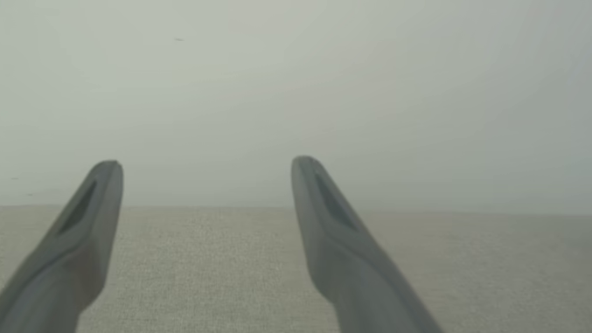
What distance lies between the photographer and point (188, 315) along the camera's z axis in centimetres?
31.6

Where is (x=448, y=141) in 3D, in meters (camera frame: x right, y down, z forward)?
(0.230, -0.040, 0.698)

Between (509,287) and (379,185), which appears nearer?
(509,287)

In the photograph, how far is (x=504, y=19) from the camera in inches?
24.88

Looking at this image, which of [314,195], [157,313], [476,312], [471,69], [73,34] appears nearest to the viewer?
[314,195]

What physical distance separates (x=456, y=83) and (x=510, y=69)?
7.8 cm

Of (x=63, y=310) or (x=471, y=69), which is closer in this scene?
(x=63, y=310)

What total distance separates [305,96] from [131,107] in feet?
0.854

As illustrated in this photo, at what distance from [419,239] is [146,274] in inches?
10.47

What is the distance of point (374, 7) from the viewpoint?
599 mm

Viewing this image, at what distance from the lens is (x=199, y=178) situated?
672 mm

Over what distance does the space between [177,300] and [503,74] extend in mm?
568

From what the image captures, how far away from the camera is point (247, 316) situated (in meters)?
0.324

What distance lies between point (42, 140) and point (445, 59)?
2.024 ft

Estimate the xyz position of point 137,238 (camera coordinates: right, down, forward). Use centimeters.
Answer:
(-15.4, 7.1, 40.7)

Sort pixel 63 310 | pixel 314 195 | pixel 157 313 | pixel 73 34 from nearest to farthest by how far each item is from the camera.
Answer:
pixel 63 310 < pixel 314 195 < pixel 157 313 < pixel 73 34

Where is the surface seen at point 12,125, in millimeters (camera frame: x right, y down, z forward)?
(-435, -62, 601)

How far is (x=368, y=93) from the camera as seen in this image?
0.650 metres

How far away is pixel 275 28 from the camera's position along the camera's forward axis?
1.942ft

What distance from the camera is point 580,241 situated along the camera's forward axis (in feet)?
1.584

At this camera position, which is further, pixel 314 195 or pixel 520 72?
pixel 520 72

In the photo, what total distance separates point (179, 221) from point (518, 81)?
0.534 meters

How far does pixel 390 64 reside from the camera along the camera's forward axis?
0.635 meters
